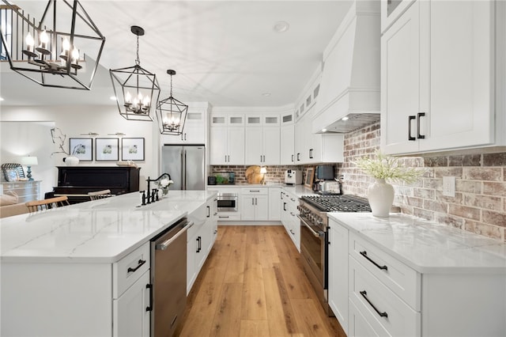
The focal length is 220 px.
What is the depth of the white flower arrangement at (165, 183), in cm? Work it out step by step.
Opposite edges: (159, 184), (173, 182)
Actual size ≈ 17.6 cm
Size in the image = √((173 − 159)² + (184 − 182)²) = 14 px
Depth = focal length × actual size ÷ size in the image = 220 × 17.6 ÷ 14 = 276.6 cm
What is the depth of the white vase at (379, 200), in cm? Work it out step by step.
Opposite edges: (380, 179), (380, 217)
Actual size ≈ 29.1 cm
Size in the image = 217 − 179 = 38 px
Depth = focal length × actual size ÷ size in the image = 220 × 29.1 ÷ 38 = 168.5 cm
